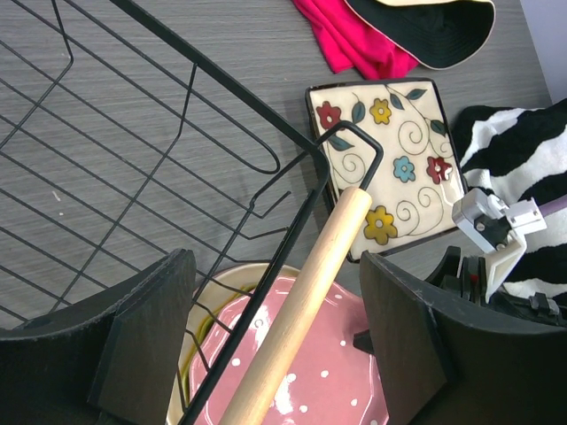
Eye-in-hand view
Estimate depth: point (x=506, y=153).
approximately 509 millimetres
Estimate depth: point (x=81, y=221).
approximately 328 millimetres
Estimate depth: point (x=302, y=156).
approximately 264 millimetres
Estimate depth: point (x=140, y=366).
approximately 92 millimetres
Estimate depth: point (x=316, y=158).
approximately 253 millimetres
